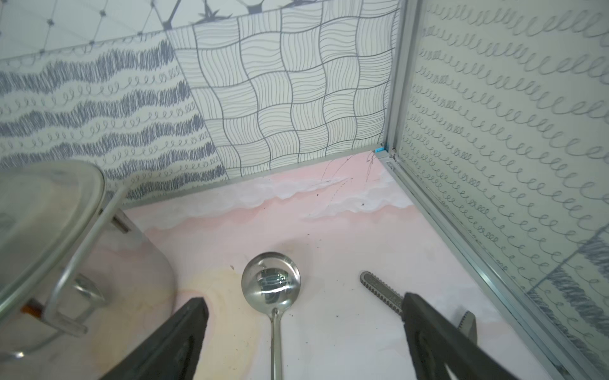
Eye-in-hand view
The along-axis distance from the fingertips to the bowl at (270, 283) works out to 119 millimetres.
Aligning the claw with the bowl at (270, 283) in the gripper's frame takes 39 millimetres to the left and 126 millimetres down.
